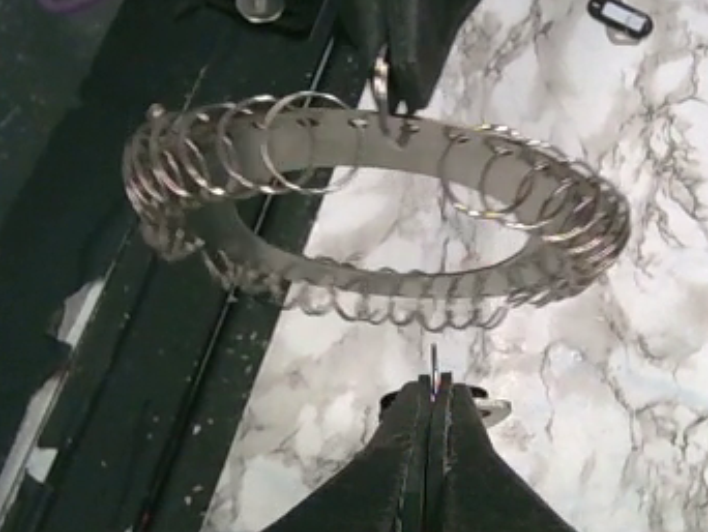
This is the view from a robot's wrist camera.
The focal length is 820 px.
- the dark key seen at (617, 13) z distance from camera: 0.556 m.
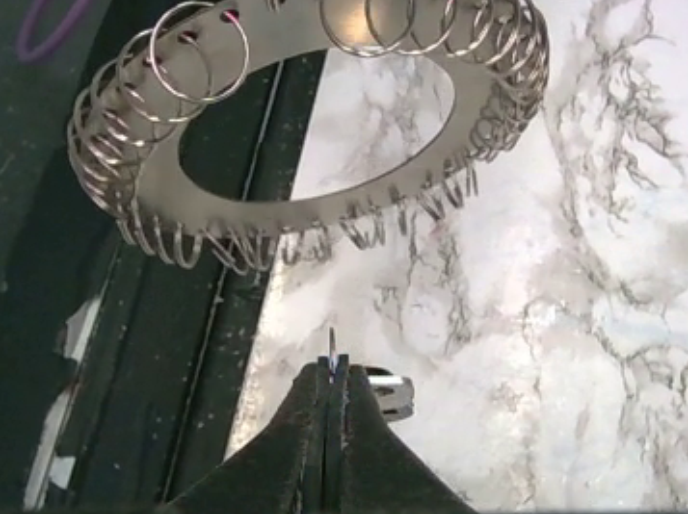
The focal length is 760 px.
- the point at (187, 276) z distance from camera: 0.443 m.
